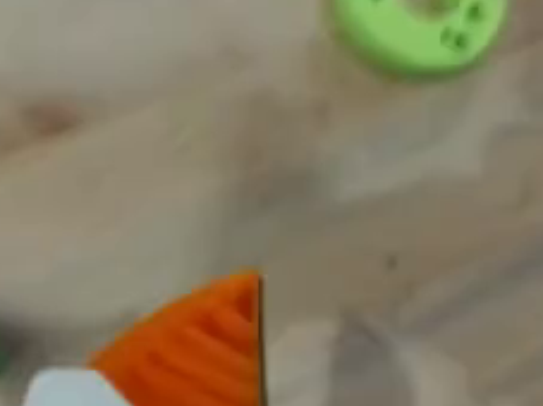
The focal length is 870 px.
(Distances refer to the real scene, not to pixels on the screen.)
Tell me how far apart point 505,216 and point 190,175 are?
17.0 centimetres

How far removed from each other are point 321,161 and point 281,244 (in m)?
0.05

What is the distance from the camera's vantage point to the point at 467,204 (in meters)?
0.46

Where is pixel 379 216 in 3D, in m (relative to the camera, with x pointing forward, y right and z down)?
(0.441, 0.054, 0.007)

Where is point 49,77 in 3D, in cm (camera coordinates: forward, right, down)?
(41.1, -10.3, -5.7)

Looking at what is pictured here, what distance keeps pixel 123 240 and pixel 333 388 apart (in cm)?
12.2

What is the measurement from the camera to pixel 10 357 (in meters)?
0.37

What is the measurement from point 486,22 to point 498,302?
146mm

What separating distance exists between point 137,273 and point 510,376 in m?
0.20

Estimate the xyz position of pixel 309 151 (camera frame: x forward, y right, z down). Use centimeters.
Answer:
(43.9, 1.9, -2.5)

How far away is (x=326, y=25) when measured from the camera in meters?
0.46

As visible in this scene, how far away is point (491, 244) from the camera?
0.46m

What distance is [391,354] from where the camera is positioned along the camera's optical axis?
0.42m

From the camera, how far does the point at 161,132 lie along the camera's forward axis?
41.9cm

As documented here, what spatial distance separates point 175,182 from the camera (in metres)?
0.41

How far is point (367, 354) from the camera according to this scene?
42.0 centimetres

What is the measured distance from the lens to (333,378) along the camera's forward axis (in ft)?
1.35

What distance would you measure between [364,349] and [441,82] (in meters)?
0.15
